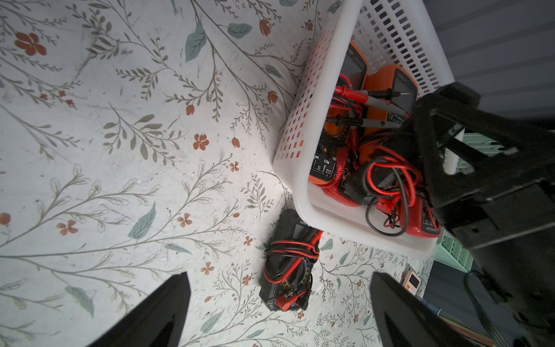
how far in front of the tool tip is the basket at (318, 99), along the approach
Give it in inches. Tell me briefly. Still 4.0 in.
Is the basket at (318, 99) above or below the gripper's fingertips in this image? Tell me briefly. In the image, the basket at (318, 99) is above the gripper's fingertips.
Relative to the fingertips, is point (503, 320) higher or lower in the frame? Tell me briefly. In the frame, point (503, 320) appears lower than the fingertips.
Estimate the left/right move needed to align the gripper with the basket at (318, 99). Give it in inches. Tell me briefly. My estimate is 1.3 in right.
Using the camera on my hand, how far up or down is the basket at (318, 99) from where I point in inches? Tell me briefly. Shift 2.6 in up to line up.
